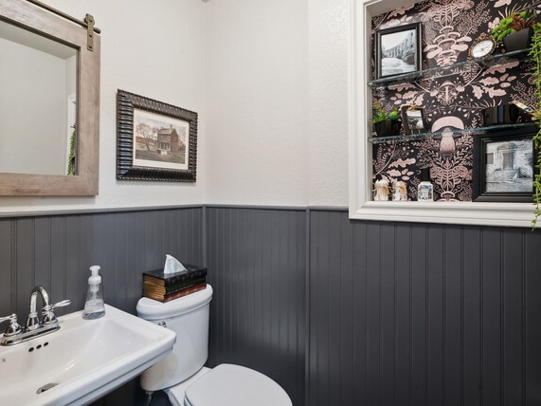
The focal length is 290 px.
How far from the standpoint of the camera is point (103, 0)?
1.30 meters

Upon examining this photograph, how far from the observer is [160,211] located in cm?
158

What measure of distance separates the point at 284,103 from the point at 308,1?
487mm

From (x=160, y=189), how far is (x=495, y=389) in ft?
5.55

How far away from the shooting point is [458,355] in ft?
3.57

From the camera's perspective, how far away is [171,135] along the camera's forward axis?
5.37ft

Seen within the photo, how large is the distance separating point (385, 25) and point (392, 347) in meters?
1.40

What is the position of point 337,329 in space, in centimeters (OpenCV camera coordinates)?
(30, 58, 132)

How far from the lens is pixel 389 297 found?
1.20 meters

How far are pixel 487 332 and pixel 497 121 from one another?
29.7 inches

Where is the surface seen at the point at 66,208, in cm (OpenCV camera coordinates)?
(-86, 2, 120)

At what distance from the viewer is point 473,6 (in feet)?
3.75

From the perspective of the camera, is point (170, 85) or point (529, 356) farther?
point (170, 85)

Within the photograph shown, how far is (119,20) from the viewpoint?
1.37 m

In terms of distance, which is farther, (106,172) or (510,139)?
(106,172)

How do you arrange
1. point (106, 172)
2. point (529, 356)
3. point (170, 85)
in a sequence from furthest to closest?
1. point (170, 85)
2. point (106, 172)
3. point (529, 356)

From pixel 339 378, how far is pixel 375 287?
0.46m

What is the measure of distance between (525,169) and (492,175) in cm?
9

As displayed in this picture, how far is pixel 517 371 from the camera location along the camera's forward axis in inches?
39.4

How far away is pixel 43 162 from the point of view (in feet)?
3.68

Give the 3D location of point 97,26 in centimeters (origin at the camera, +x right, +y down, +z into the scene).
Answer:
(-78, -80, 128)

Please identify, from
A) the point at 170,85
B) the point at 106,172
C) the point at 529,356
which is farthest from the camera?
the point at 170,85

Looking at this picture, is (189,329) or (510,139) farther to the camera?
(189,329)
